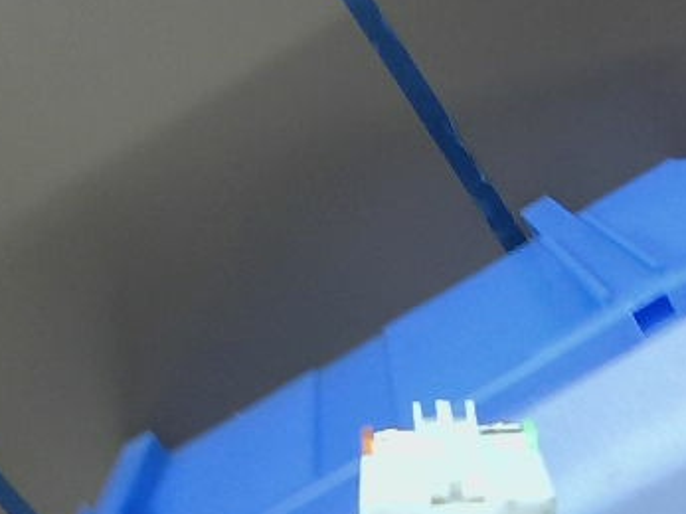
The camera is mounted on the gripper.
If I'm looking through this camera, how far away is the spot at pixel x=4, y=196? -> 14 inches
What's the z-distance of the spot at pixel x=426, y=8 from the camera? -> 14 inches
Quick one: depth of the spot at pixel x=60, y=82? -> 14 inches
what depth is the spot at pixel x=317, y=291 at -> 15 inches
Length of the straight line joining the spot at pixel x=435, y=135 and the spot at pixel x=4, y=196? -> 7 inches
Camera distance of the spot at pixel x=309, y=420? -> 13 inches
